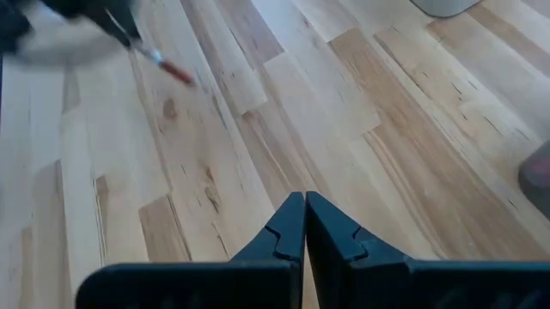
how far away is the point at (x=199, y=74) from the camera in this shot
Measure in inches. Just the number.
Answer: 13.5
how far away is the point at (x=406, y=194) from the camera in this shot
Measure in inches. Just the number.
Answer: 9.2
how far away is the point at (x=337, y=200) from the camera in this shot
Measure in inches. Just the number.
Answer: 9.7
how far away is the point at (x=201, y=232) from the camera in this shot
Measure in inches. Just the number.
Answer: 10.4
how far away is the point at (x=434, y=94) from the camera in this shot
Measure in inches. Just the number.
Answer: 10.2
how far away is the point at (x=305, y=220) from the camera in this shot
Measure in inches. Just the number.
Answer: 3.2
